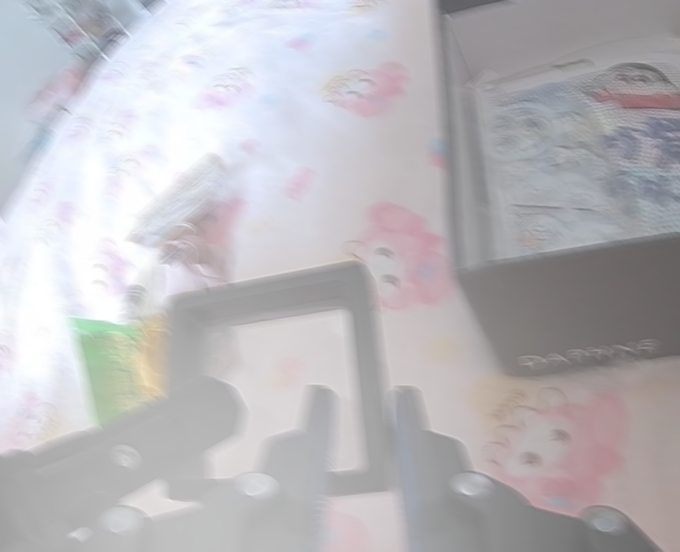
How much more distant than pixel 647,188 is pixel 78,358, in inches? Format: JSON {"value_in": 7.9}
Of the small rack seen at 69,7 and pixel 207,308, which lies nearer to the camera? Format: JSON {"value": "pixel 207,308"}
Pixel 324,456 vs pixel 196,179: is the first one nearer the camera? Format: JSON {"value": true}
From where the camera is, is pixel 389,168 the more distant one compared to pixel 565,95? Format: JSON {"value": true}
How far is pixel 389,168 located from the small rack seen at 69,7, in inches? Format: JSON {"value_in": 101.7}
